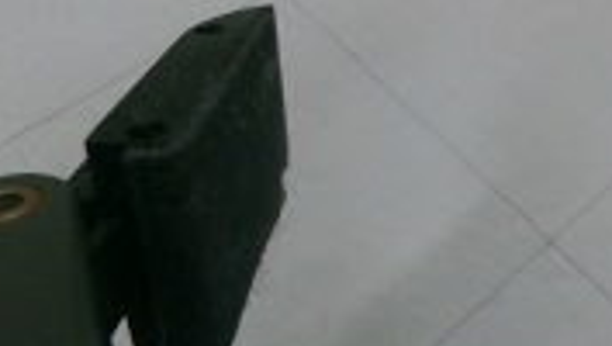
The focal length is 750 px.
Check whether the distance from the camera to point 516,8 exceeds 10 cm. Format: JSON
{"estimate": true}
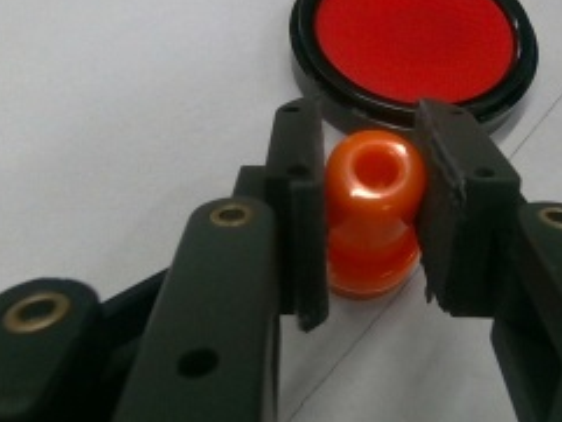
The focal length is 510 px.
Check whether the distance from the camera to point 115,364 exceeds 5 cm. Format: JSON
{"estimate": true}
